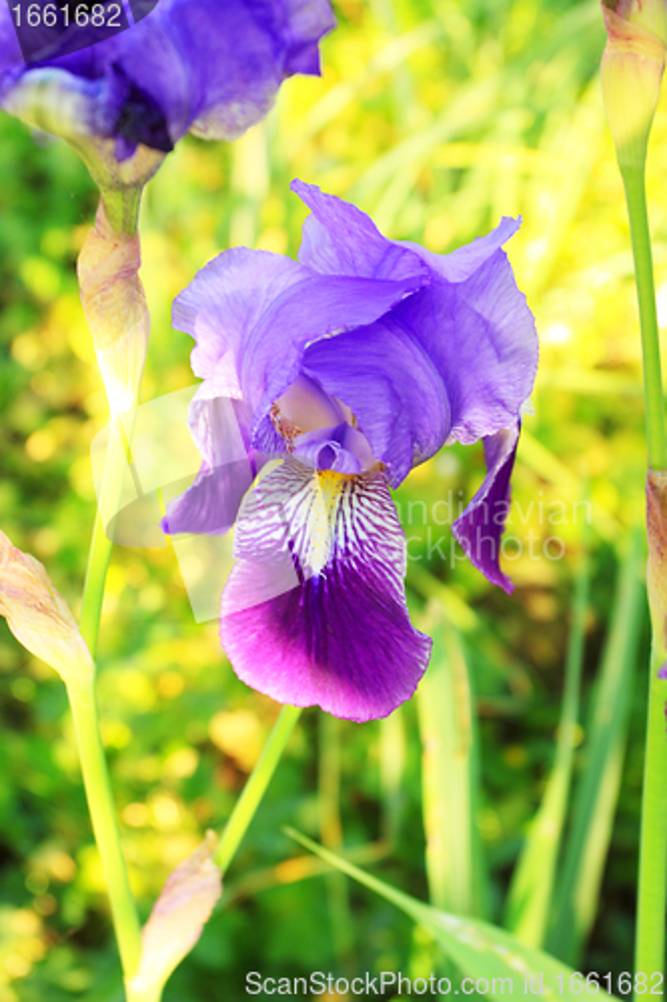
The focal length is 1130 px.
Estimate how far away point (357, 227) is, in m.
0.22
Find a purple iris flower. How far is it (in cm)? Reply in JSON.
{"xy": [345, 439], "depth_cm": 23.4}
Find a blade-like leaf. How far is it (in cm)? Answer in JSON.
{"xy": [599, 768], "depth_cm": 36.5}
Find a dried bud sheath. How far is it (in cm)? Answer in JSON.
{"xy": [115, 309], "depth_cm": 22.3}
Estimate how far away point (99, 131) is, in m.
0.20
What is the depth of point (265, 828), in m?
0.43
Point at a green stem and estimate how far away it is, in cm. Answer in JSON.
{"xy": [105, 822], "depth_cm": 23.3}
